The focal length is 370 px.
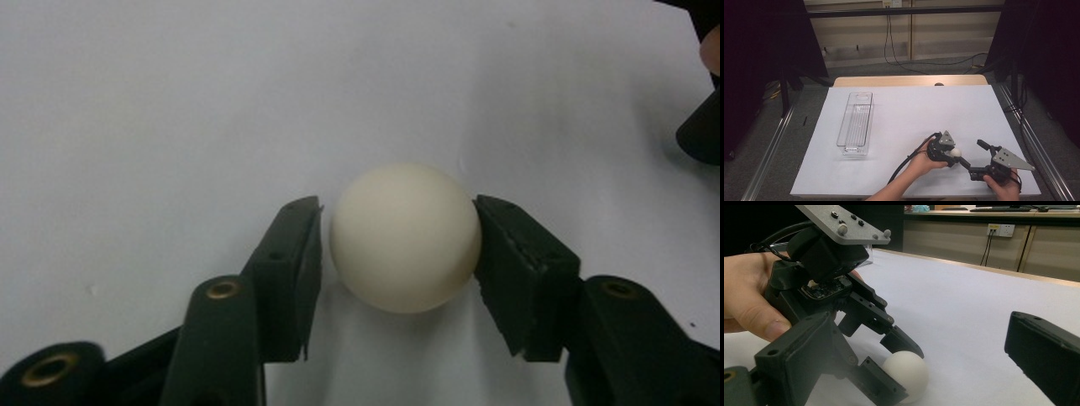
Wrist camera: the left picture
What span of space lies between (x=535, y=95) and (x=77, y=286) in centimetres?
19.8

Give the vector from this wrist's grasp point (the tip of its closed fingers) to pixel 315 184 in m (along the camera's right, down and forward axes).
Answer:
(-0.026, -0.014, 0.020)

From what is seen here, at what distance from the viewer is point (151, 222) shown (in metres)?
0.117

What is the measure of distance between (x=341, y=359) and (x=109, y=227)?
0.082 m

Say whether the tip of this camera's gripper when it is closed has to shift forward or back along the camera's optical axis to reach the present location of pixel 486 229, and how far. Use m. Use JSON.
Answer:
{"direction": "back", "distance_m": 0.028}

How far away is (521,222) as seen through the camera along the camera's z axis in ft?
0.268

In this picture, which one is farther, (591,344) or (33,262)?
(33,262)

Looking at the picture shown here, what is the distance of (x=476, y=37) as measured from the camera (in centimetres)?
20.2

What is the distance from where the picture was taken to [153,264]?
10.9cm

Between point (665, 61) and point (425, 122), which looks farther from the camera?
point (665, 61)

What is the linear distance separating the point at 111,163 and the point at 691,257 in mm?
214

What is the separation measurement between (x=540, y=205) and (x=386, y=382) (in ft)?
0.293

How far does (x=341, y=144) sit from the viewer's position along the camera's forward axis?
146mm

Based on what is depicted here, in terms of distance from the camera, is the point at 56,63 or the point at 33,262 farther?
the point at 56,63

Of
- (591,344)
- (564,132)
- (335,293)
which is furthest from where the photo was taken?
(564,132)

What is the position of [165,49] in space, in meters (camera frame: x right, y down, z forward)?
(-0.087, -0.069, 0.164)

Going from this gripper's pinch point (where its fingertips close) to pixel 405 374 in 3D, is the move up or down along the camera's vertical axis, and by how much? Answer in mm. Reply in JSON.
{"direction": "down", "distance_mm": 40}

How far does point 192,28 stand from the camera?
0.575 ft

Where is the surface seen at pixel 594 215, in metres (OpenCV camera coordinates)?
(0.091, 0.005, 0.142)

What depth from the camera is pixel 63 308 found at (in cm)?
9.9

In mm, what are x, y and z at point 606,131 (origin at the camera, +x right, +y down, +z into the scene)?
(116, -34, 172)

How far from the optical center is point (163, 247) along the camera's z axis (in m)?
0.113

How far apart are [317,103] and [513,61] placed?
0.110 m

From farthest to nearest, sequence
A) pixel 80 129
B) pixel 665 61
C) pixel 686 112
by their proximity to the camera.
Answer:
pixel 665 61 > pixel 686 112 > pixel 80 129

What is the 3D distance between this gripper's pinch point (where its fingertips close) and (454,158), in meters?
0.053

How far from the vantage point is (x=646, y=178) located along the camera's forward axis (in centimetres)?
15.8

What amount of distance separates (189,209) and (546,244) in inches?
4.14
